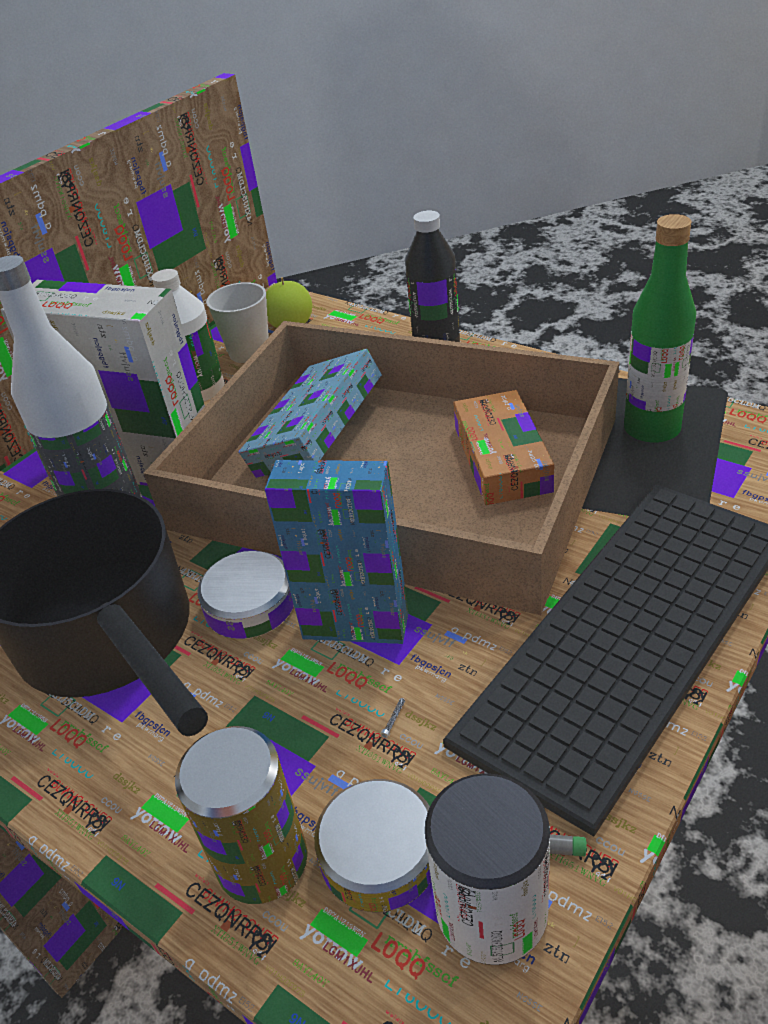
- Has the spot at pixel column 597, row 974 got more than 0.25 metres of space between it and the camera?
= Yes
- Which is closer to the camera if you compare the box at pixel column 503, row 448 and the cup at pixel column 240, row 323?
= box
- camera to the can at pixel column 245, row 595 distance pls
(Unit: m) Leave out the unit.
= 0.805
- Where along the depth axis is the spot at pixel column 378, row 346, counting from the camera, in m? Leave out the unit.
= 1.047
- Distance, the spot at pixel column 378, row 346 to the can at pixel column 245, row 595, in m? Leave out the unit.
= 0.378
